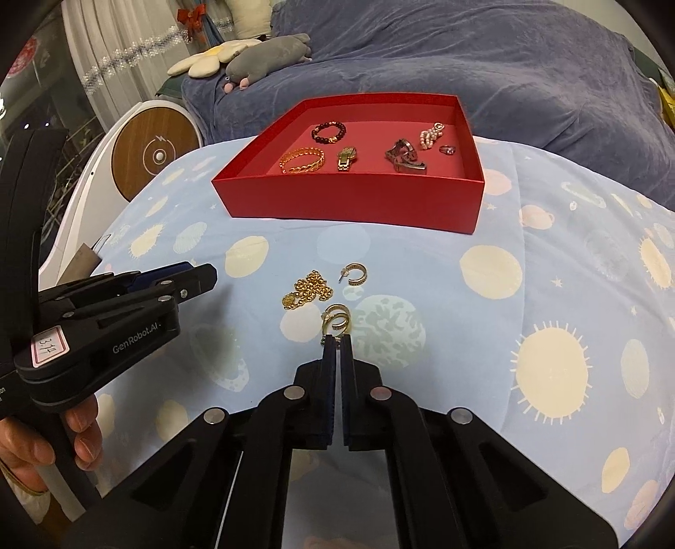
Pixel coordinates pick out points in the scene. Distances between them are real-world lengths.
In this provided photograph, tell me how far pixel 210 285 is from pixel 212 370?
60mm

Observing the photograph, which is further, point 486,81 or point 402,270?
point 486,81

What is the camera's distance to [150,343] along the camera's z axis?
83 mm

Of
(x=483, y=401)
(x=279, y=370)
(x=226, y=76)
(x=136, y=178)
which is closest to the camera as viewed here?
(x=483, y=401)

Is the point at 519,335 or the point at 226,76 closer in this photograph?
the point at 519,335

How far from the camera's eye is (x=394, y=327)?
0.156m

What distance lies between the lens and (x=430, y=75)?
1.829 ft

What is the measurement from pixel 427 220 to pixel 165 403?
0.809ft

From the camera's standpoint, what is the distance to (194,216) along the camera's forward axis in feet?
0.940

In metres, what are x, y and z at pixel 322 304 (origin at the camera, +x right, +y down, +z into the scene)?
(-0.010, 0.020, 0.176)

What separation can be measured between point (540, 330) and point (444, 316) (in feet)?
0.230

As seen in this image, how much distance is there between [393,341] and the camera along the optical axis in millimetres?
150

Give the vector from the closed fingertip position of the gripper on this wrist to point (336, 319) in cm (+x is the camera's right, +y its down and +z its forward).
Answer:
(-0.2, -0.8, 3.8)

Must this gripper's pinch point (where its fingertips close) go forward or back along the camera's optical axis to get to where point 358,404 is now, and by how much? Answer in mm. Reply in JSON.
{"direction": "back", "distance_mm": 52}

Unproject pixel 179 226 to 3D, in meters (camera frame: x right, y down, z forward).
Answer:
(-0.199, -0.059, 0.280)

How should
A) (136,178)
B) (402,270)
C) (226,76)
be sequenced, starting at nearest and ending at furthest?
(402,270) < (136,178) < (226,76)

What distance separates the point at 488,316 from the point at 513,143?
26.7 cm

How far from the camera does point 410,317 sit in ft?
0.516

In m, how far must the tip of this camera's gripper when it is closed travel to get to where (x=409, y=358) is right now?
0.045

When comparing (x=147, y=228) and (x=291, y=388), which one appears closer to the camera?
(x=291, y=388)

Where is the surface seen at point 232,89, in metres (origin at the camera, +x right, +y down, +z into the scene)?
(-0.473, -0.824, 0.875)

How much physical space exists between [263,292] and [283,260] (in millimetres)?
32

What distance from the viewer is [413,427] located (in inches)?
2.39

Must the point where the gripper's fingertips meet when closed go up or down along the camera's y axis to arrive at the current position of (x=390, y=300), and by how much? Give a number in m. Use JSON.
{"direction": "up", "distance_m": 0.019}

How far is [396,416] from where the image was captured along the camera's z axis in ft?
0.217

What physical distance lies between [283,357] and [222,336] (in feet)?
0.174

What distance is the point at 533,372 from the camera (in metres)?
0.116
